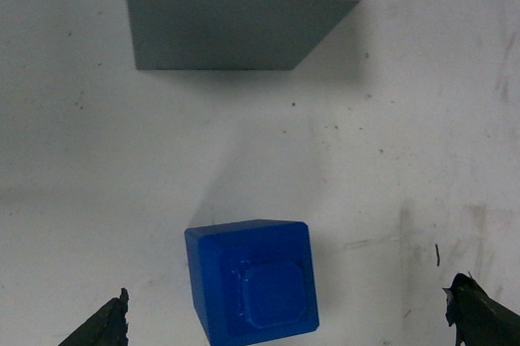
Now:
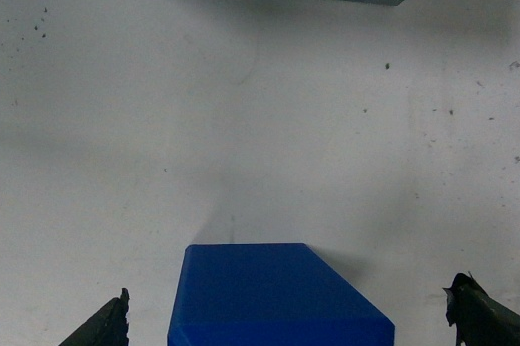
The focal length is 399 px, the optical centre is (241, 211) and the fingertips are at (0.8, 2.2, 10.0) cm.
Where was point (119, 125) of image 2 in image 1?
[133, 157]
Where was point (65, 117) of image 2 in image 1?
[98, 156]
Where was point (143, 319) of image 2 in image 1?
[162, 283]
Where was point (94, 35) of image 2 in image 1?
[113, 104]
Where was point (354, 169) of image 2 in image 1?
[284, 168]
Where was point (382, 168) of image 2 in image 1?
[301, 165]
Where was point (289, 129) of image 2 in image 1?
[239, 148]
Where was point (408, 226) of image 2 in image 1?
[323, 200]
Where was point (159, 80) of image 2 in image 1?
[155, 127]
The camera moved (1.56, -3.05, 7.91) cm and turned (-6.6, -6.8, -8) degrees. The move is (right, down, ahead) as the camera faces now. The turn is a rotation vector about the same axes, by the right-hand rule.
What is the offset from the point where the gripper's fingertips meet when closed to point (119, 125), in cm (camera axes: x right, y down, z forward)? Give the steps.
In image 1: (133, 157)
Lens distortion: small
Corrected for the turn = (133, 157) rotated by (6.6, 6.8, 8) degrees = (192, 100)
Parallax in x = 192 − 119 = 73 px
Pixels from centre = 192 − 241 = -49 px
Depth = (focal length × move right − pixels from centre × move ahead) ÷ parallax = (399 × 1.56 − (-49) × 7.91) ÷ 73 = (622.44 − (-387.59)) ÷ 73 = 1010.03 ÷ 73 = 13.8 cm
Right of the camera = (x − centre x) × depth ÷ focal length = (119 − 241) × 13.8 ÷ 399 = -4.2 cm
Down from the camera = (y − centre y) × depth ÷ focal length = (125 − 211) × 13.8 ÷ 399 = -3.0 cm
Offset = (right, down, depth) − fingertips = (-4.2, -3.0, 13.8) − (0.8, 2.2, 10.0) = (-5.0, -5.2, 3.8) cm
Between the fingers? no
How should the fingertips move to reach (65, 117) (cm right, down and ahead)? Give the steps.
In image 1: (98, 156)
Lens distortion: small
Corrected for the turn = (98, 156) rotated by (6.6, 6.8, 8) degrees = (159, 95)
Parallax in x = 159 − 65 = 94 px
Pixels from centre = 159 − 241 = -82 px
Depth = (focal length × move right − pixels from centre × move ahead) ÷ parallax = (399 × 1.56 − (-82) × 7.91) ÷ 94 = (622.44 − (-648.62)) ÷ 94 = 1271.06 ÷ 94 = 13.5 cm
Right of the camera = (x − centre x) × depth ÷ focal length = (65 − 241) × 13.5 ÷ 399 = -6.0 cm
Down from the camera = (y − centre y) × depth ÷ focal length = (117 − 211) × 13.5 ÷ 399 = -3.2 cm
Offset = (right, down, depth) − fingertips = (-6.0, -3.2, 13.5) − (0.8, 2.2, 10.0) = (-6.8, -5.4, 3.5) cm
Between the fingers? no
